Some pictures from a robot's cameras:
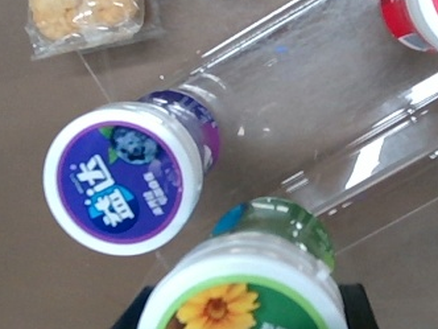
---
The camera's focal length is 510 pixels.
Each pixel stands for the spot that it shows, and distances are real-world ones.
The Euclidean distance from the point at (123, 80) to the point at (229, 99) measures 74 mm.
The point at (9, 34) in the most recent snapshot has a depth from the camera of 363 mm.
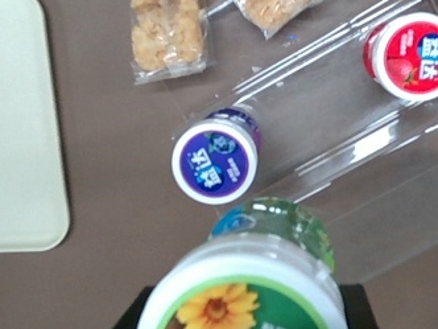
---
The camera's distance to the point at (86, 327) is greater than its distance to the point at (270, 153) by 79 mm.
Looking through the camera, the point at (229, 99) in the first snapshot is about 345 mm away.
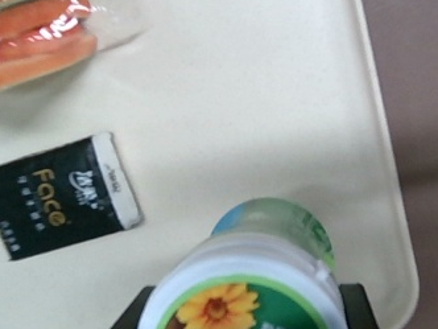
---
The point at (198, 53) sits 281 mm from the camera.
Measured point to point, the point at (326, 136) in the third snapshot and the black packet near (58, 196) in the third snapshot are 147 mm apart.
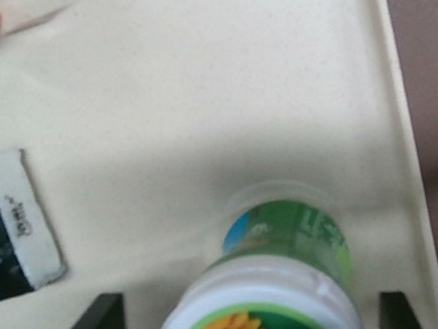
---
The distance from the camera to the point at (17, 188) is 209 mm.
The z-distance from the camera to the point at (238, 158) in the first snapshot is 353 mm.
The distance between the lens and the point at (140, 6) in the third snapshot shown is 282 mm.
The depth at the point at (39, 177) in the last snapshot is 221 mm.
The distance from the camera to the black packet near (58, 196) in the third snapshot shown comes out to 286 mm.
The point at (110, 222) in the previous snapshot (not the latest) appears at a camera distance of 285 mm.
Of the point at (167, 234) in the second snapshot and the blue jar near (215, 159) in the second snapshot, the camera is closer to the blue jar near (215, 159) in the second snapshot.
